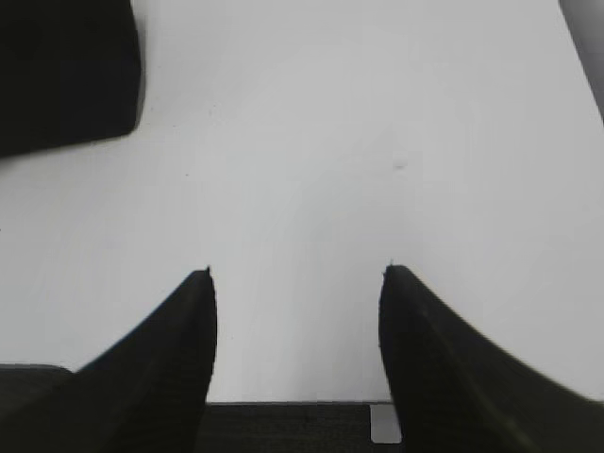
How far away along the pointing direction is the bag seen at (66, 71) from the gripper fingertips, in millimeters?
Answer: About 252 millimeters along the axis.
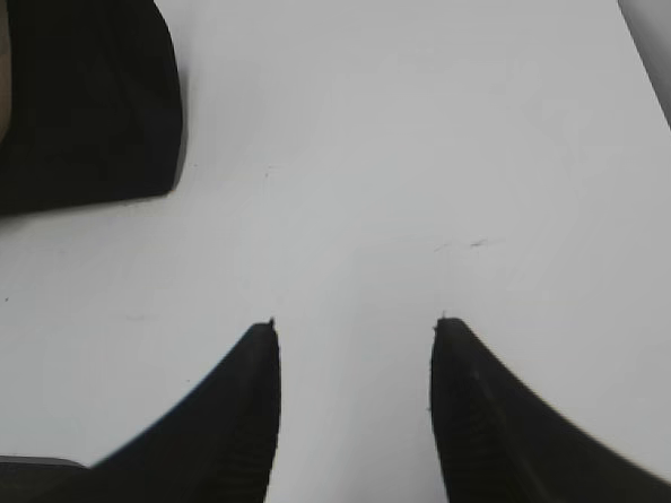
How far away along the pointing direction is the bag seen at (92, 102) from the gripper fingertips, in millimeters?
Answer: About 257 millimeters along the axis.
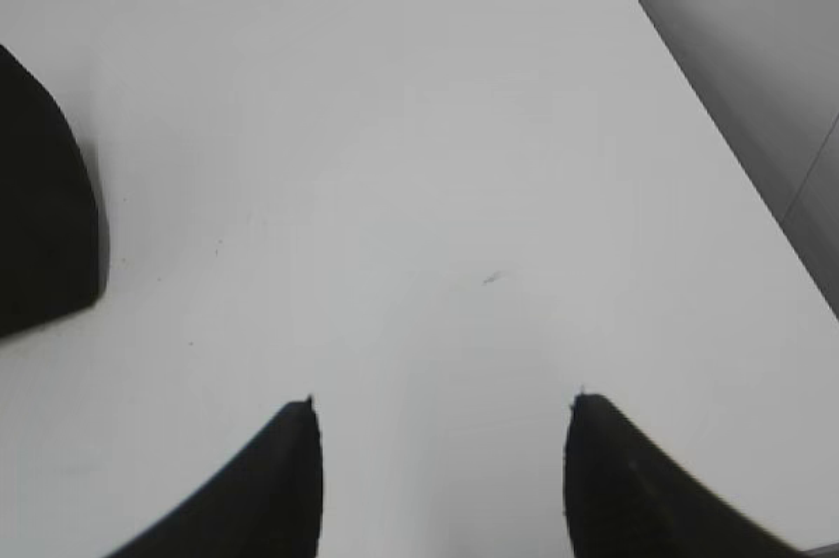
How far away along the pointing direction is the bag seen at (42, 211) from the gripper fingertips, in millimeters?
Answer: About 254 millimeters along the axis.
